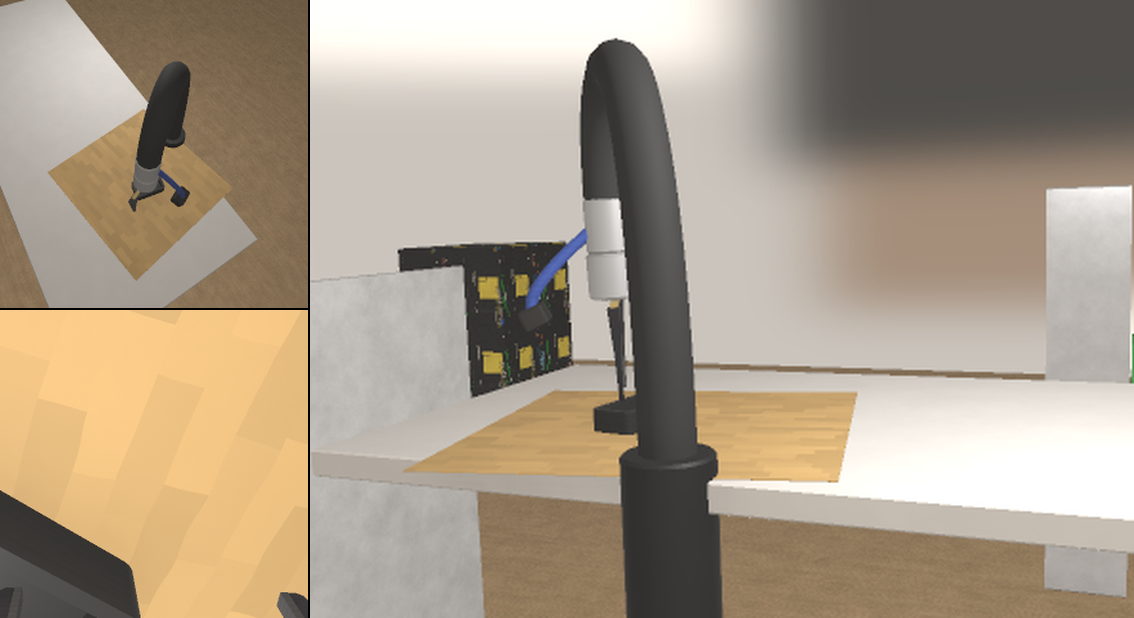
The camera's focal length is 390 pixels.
[INFO] pixel (177, 539) z-depth: 14.7 centimetres
[INFO] lens-to-pixel (140, 563) distance: 15.0 centimetres
[INFO] pixel (176, 466) camera range: 13.3 centimetres
[INFO] range to pixel (239, 516): 14.7 centimetres
[INFO] camera depth of pixel (112, 383): 11.5 centimetres
